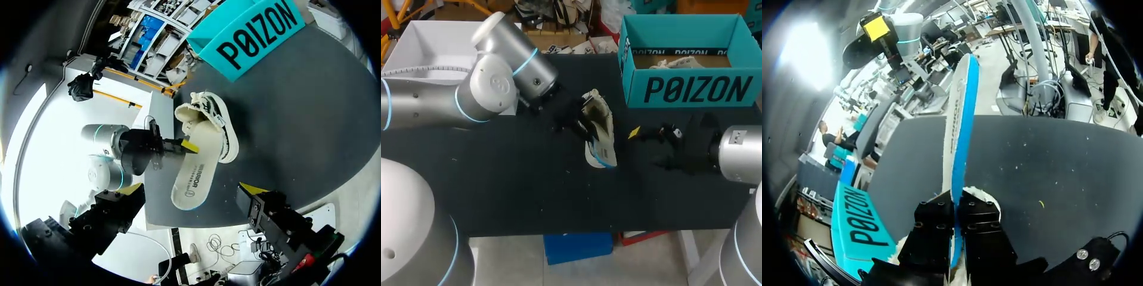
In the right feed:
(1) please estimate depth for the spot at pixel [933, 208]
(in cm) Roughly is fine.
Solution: 8 cm
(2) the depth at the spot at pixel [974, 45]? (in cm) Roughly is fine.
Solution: 284 cm
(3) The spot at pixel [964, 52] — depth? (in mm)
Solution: 1594 mm
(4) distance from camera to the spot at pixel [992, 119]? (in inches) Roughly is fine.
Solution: 10 in
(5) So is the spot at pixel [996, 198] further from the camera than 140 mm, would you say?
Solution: yes
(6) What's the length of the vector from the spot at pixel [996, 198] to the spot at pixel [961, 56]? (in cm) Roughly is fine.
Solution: 205 cm
